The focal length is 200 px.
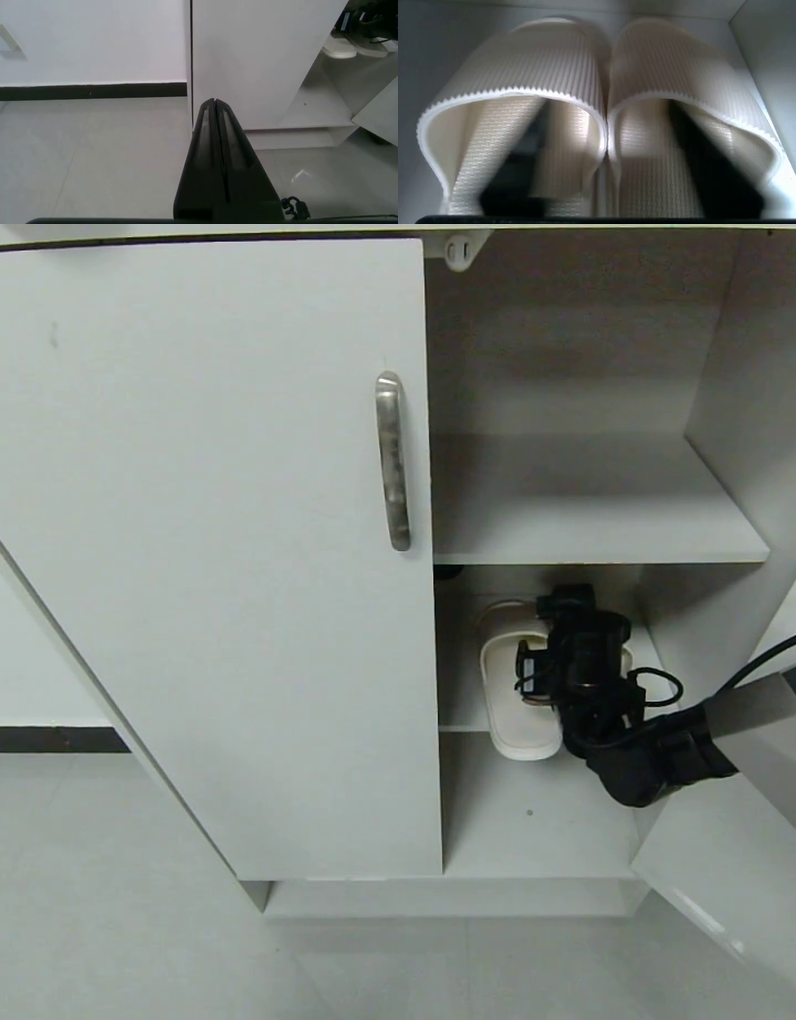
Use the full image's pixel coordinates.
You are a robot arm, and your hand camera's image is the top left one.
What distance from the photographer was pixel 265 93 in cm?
48.9

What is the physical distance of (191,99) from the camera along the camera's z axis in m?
0.48

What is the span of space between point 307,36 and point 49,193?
82.2 centimetres

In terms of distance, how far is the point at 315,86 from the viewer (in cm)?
69.7

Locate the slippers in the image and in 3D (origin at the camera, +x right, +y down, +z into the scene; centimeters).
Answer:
[354,46], at (36.1, -15.5, 45.3)

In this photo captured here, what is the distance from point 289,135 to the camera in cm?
73.6

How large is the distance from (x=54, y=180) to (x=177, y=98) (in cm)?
51.5

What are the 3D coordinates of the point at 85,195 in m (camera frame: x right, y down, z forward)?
(-0.351, 0.255, 0.626)

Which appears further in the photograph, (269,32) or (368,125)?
(368,125)

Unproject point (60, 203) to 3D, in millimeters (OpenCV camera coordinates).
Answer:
(-416, 273, 612)

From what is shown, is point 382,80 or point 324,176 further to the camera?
point 324,176

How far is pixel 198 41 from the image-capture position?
36.9 cm

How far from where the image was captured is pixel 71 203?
0.61 metres

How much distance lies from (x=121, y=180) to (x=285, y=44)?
1.993 feet

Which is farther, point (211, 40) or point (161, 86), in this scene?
point (161, 86)

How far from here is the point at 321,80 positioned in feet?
2.33

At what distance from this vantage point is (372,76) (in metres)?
0.55

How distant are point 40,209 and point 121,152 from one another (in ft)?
0.91
